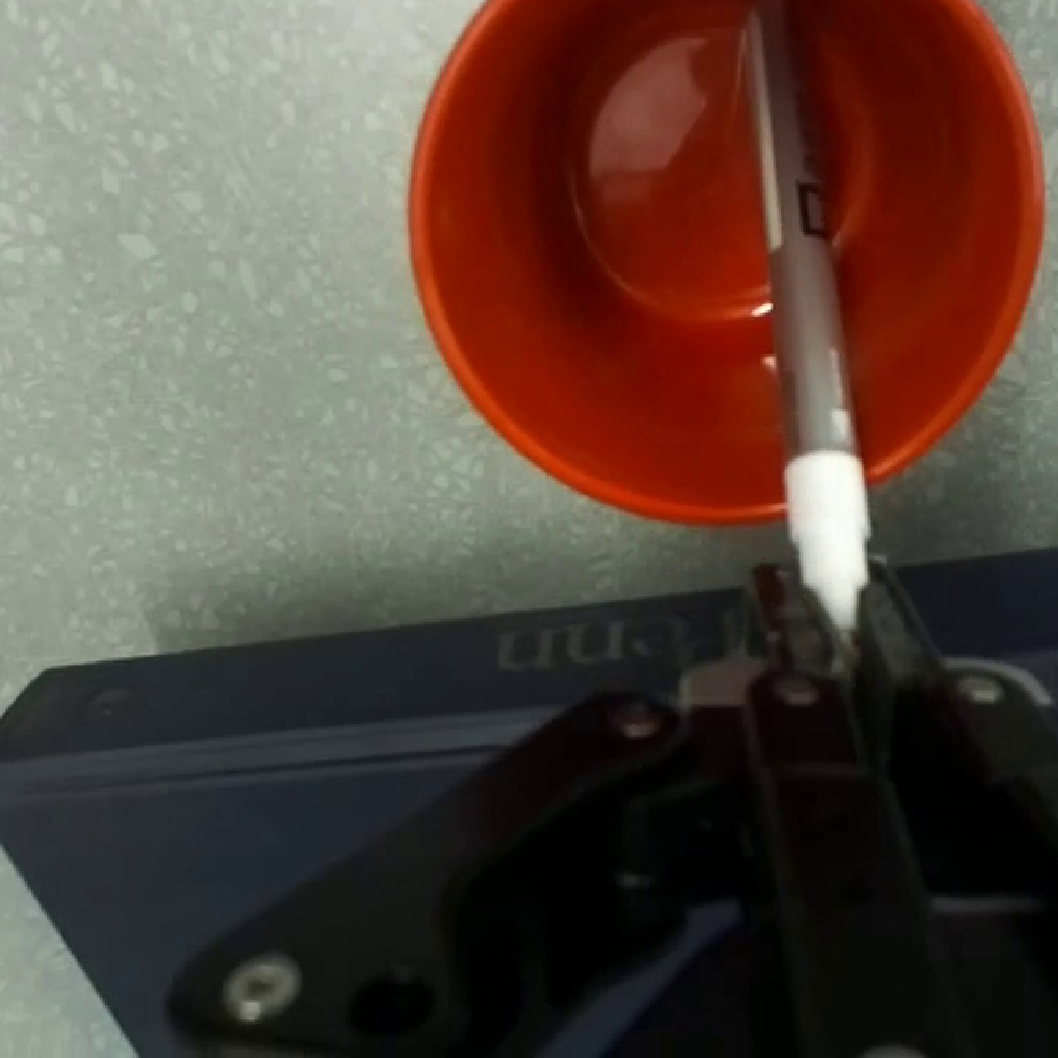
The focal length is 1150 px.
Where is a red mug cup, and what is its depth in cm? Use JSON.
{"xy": [588, 229], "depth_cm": 23.4}
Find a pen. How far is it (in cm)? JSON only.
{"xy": [825, 467], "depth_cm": 16.2}
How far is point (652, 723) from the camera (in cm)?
12.0
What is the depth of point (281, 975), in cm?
8.6
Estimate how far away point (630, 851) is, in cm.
12.0
